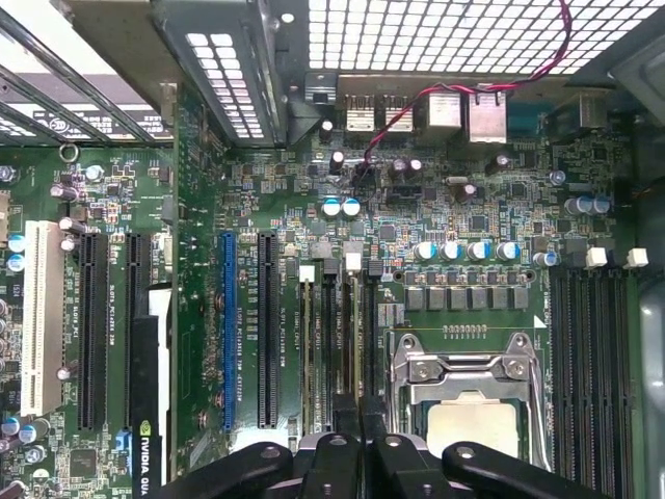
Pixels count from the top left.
Question: Estimate depth: the surface at column 612, row 243. Use cm.
Answer: 20.4 cm.

Question: Depth of the socket at column 468, row 399 from the viewer? Use cm.
Answer: 19.4 cm.

Question: please estimate depth for the surface at column 588, row 342
Use cm.
Answer: 20.3 cm.

Question: How far away from the viewer does the surface at column 421, row 226 sit? Use cm.
Answer: 20.4 cm.

Question: What's the z-distance of the surface at column 323, row 41 from the camera? Use cm.
Answer: 14.6 cm.

Question: i need the depth for the surface at column 326, row 264
Use cm.
Answer: 18.2 cm.

Question: What's the depth to the surface at column 35, row 62? Use cm.
Answer: 12.4 cm.

Question: Estimate the camera's range to the surface at column 566, row 88. Use cm.
Answer: 18.2 cm.

